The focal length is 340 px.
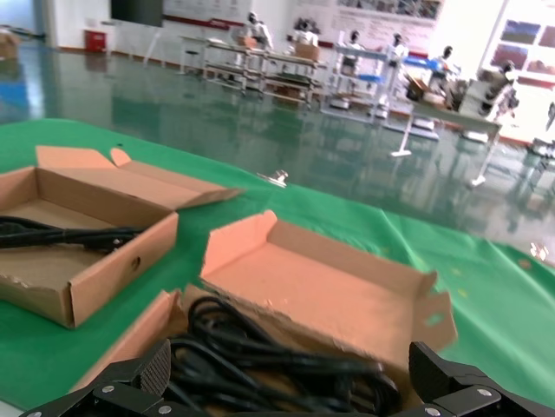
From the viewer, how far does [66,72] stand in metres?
5.019

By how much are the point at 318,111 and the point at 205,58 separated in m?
2.207

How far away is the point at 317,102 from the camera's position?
5.211 m

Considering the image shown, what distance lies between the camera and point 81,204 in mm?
496

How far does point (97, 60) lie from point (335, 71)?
4.246 m

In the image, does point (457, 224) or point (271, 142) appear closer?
point (457, 224)

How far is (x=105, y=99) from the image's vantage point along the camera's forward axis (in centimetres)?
413.7

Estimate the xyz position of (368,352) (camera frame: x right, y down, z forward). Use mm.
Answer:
(79, 126, 299)

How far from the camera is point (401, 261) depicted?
519 mm

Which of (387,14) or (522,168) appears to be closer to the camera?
(522,168)

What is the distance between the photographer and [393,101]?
4763 mm

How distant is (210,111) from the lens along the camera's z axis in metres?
4.276

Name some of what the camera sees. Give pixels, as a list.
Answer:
- cords (261, 357)

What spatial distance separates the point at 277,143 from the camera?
3584 millimetres

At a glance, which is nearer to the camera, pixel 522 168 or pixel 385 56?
pixel 522 168

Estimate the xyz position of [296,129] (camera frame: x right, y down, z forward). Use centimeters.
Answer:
(20.7, -98.1, 413.2)

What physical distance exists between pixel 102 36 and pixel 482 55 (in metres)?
6.310

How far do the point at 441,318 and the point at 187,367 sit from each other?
0.249 meters
